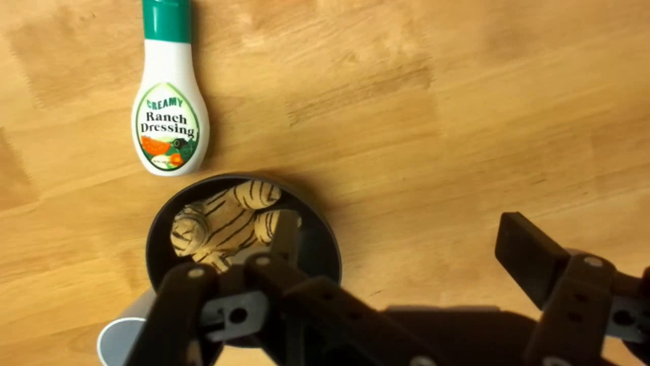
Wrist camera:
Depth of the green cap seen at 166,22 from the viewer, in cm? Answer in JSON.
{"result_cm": 28.9}

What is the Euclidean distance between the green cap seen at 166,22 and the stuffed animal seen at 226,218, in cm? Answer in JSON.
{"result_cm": 16.4}

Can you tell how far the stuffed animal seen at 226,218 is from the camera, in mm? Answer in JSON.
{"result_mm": 328}

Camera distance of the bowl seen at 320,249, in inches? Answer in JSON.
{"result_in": 14.4}

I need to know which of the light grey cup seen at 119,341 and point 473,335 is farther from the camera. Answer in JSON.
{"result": "light grey cup seen at 119,341"}

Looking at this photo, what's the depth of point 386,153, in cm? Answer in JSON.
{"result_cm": 35.5}

